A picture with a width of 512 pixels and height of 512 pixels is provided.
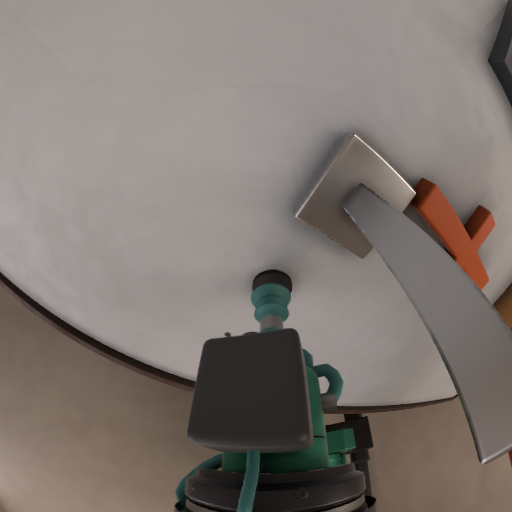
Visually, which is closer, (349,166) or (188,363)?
(349,166)

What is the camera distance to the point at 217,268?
0.478ft

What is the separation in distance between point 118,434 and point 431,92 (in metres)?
1.744

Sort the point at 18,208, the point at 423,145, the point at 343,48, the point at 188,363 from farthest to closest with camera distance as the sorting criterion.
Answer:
the point at 188,363 > the point at 18,208 > the point at 423,145 > the point at 343,48

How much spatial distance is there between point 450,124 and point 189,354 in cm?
30.3

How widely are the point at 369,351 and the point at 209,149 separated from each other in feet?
0.817

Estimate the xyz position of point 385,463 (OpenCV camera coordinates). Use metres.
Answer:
(1.316, 2.109, 1.204)

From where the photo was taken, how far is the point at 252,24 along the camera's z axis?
6.3 centimetres

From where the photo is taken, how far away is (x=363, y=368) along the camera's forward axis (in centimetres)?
23.5

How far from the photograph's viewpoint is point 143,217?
0.409 ft

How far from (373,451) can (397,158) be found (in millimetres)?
2785

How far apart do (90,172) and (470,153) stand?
0.849 ft

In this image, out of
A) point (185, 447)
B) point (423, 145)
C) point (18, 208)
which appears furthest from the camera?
point (185, 447)

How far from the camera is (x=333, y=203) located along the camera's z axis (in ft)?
0.354

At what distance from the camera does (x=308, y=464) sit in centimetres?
4.4

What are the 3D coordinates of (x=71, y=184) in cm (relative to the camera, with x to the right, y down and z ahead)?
(-13.0, -5.0, 10.9)

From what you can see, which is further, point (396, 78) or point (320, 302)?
point (320, 302)

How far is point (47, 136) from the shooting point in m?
0.086

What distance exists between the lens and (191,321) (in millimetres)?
179

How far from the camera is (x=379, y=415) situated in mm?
1669

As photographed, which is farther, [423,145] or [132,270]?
[132,270]

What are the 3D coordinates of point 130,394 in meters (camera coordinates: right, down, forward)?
(-0.861, 0.950, 1.113)

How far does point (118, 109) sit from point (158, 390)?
5.530ft
